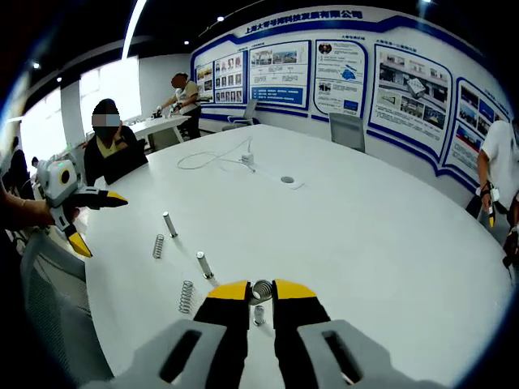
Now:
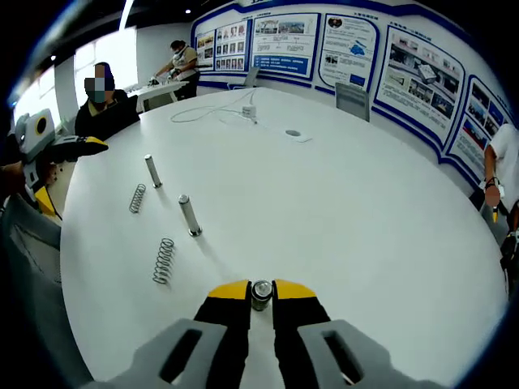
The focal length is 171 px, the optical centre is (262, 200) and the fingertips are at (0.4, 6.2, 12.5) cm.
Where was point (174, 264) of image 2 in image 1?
[194, 299]
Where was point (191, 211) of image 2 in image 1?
[206, 263]
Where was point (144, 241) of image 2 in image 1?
[168, 282]
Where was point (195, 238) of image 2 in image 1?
[208, 280]
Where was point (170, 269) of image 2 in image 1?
[191, 303]
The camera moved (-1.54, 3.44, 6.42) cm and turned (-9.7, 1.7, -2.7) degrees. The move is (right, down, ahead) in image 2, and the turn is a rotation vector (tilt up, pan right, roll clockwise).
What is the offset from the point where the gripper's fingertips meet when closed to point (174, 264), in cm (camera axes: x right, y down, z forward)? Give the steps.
Same point in image 1: (194, 299)
Lens distortion: too large to triangulate
Estimated depth ≈ 16.2 cm
Right of the camera ≈ -9.7 cm
Down from the camera ≈ 7.1 cm
From the fingertips = (right, down, depth) - fingertips = (-9.7, 7.1, 16.2) - (0.4, 6.2, 12.5) = (-10.1, 0.9, 3.7) cm
If I closed now, would that point be between the fingertips? no
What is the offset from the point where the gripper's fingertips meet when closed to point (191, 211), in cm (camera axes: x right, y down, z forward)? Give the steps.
Same point in image 1: (206, 263)
Lens distortion: too large to triangulate
Estimated depth ≈ 16.7 cm
Right of the camera ≈ -7.4 cm
Down from the camera ≈ 1.2 cm
From the fingertips = (right, down, depth) - fingertips = (-7.4, 1.2, 16.7) - (0.4, 6.2, 12.5) = (-7.8, -5.0, 4.2) cm
If I closed now, would that point be between the fingertips? no
